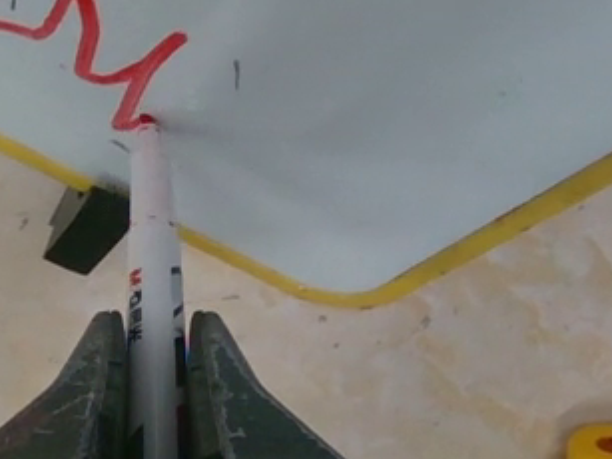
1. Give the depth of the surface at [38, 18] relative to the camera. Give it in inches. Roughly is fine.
6in
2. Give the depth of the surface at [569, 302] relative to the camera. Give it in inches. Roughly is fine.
11in
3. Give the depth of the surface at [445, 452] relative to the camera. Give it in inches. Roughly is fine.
11in
